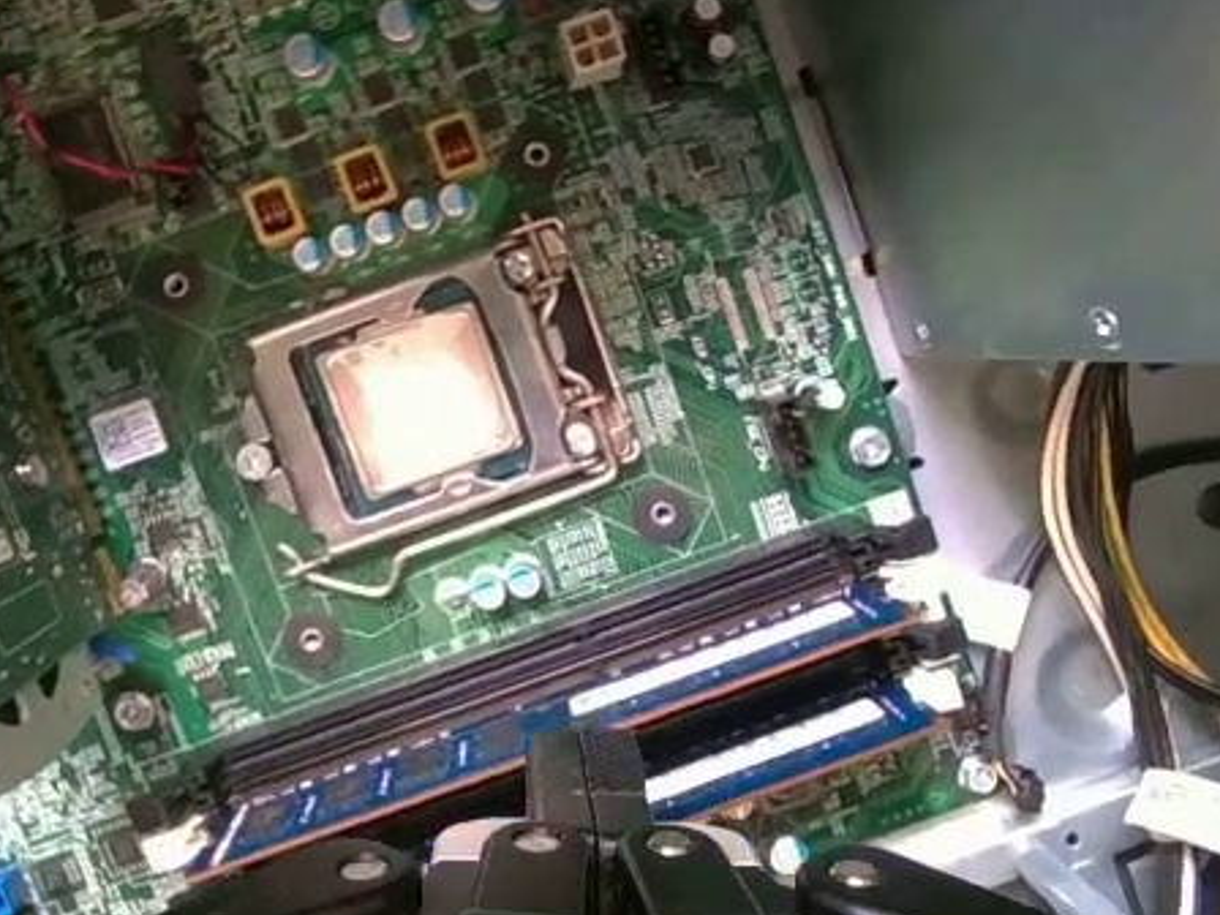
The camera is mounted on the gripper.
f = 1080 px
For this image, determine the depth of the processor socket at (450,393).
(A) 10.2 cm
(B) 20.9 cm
B
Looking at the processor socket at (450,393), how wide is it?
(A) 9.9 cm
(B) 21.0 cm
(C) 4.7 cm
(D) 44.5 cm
C
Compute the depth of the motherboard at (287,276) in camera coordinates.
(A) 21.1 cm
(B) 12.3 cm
A
